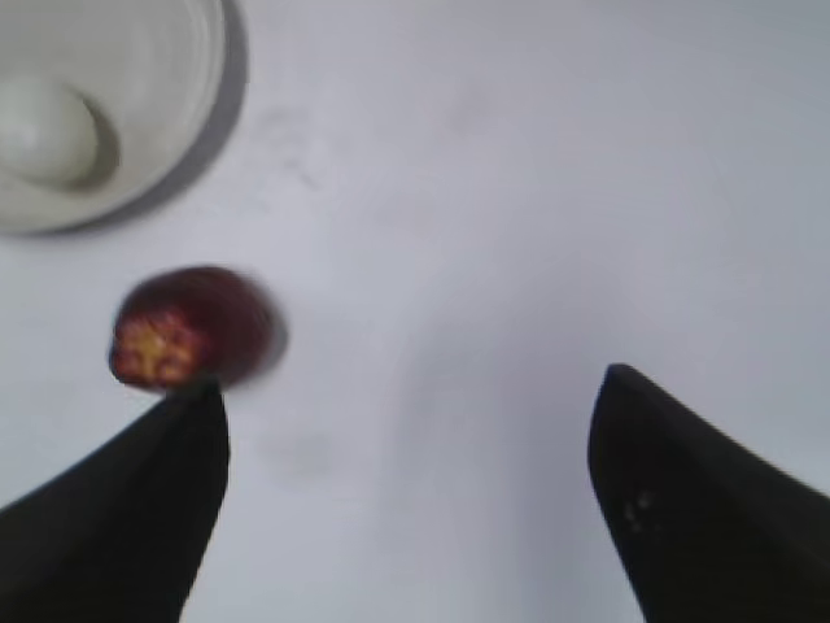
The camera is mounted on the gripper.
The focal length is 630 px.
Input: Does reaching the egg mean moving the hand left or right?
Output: Left
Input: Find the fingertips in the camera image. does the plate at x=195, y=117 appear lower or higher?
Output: Higher
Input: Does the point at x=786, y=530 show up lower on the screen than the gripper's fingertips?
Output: Yes
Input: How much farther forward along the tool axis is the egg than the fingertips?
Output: ~24.0 cm
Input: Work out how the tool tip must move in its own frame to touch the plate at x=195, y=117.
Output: Left: 11.0 cm / up: 1.5 cm / forward: 25.2 cm
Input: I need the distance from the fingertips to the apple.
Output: ~19.9 cm
